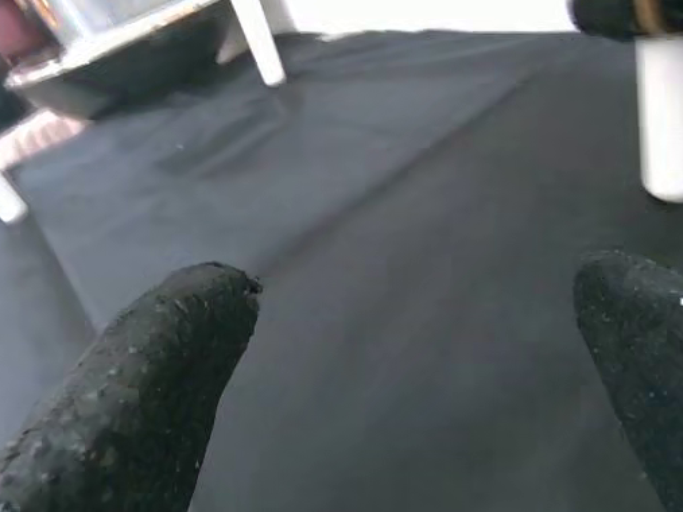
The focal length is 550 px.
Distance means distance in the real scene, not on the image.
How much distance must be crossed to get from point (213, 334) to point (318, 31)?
0.807 m

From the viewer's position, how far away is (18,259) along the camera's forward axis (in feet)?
1.778

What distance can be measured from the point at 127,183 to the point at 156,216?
0.116 metres

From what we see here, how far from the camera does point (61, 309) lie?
1.433 ft

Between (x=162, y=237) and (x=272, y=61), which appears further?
(x=272, y=61)

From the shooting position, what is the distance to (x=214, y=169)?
0.555m

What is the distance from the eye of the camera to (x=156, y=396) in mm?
68

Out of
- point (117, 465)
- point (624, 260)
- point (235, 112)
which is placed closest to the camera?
point (117, 465)

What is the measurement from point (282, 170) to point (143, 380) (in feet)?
1.452

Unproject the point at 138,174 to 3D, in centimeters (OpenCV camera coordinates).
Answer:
(-22.4, -9.1, 61.6)

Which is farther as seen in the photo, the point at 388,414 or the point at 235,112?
the point at 235,112

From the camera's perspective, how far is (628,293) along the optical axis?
8.2cm

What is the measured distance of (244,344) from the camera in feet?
0.324

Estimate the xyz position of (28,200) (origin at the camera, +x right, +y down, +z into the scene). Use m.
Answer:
(-0.374, -0.068, 0.673)

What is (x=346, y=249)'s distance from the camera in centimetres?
36.6

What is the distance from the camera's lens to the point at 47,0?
81.8 centimetres

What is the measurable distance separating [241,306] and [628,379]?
0.063 meters

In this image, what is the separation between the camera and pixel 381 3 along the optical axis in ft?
2.268

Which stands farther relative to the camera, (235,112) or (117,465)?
(235,112)

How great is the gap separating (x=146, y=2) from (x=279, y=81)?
289 mm

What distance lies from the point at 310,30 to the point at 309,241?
1.793 ft

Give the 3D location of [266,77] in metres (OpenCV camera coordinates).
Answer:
(-0.099, -0.236, 0.721)

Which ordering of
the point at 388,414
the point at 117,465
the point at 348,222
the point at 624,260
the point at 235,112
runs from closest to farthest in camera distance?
the point at 117,465, the point at 624,260, the point at 388,414, the point at 348,222, the point at 235,112
